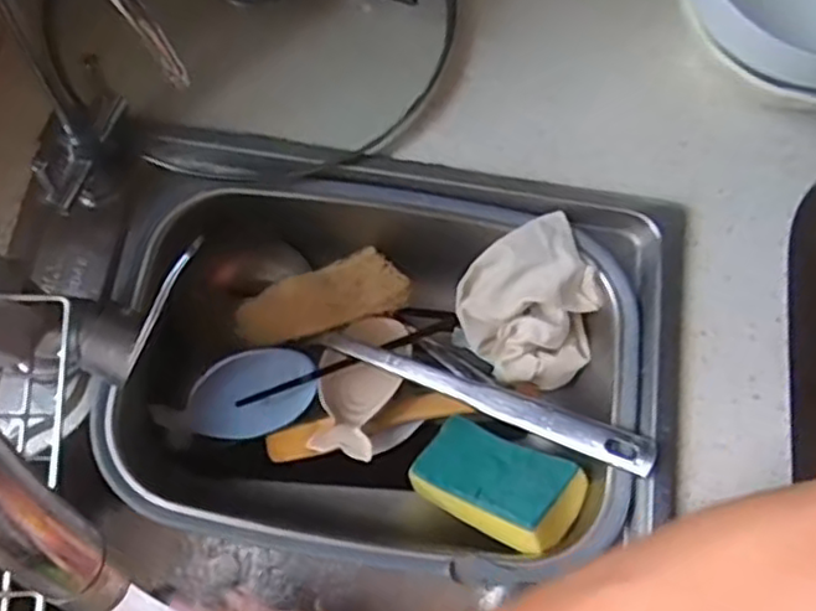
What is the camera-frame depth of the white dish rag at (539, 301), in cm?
56.4
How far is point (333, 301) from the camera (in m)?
0.593
